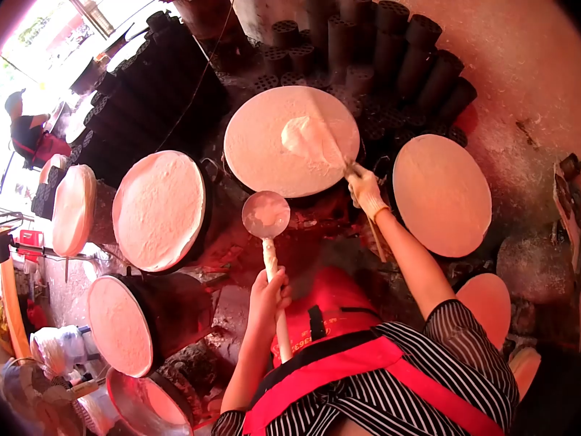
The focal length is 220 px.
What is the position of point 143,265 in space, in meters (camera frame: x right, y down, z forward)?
(-0.449, 0.141, 0.564)

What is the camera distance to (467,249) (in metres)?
0.489

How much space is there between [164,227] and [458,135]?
3.641 feet

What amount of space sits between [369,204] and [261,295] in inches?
11.24

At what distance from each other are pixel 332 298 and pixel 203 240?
39.1 centimetres

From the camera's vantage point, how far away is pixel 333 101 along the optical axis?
0.602 metres

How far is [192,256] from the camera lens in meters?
0.584

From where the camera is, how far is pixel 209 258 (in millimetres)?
747

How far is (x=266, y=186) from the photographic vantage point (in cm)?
55.8

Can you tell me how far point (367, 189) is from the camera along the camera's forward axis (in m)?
0.463

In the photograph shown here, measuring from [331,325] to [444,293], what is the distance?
0.787ft

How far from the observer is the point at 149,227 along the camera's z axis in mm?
574

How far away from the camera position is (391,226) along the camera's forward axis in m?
0.415

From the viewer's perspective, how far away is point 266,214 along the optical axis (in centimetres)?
47.0

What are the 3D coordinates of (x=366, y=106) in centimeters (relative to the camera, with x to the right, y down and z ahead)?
(27.0, -40.3, 70.4)

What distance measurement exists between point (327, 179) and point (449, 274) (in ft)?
1.839

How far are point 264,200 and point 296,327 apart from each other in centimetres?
30.6

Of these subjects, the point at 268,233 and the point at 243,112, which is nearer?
the point at 268,233

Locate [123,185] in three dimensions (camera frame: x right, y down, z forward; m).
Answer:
(-0.593, -0.118, 0.623)
